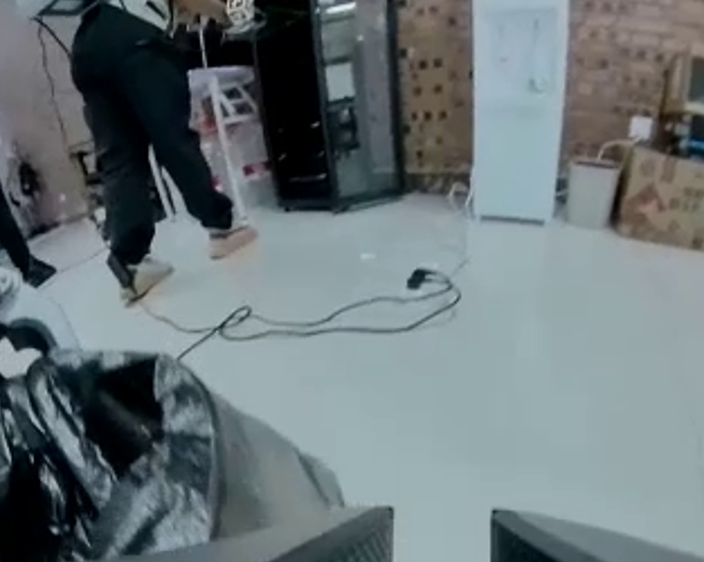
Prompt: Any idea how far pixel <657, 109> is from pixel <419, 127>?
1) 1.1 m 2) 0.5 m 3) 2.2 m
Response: 1)

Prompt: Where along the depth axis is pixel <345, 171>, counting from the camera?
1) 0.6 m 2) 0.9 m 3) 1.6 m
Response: 3)

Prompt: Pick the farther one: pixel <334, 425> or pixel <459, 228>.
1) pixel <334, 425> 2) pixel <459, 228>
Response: 2)

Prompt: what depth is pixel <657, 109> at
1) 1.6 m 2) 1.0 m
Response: 2)

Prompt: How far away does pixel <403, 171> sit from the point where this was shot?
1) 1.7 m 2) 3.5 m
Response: 1)

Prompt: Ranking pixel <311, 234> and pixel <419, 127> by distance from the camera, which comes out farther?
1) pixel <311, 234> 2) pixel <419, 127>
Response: 2)

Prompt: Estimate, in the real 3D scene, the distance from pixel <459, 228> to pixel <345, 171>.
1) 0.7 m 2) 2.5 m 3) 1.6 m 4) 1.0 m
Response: 1)

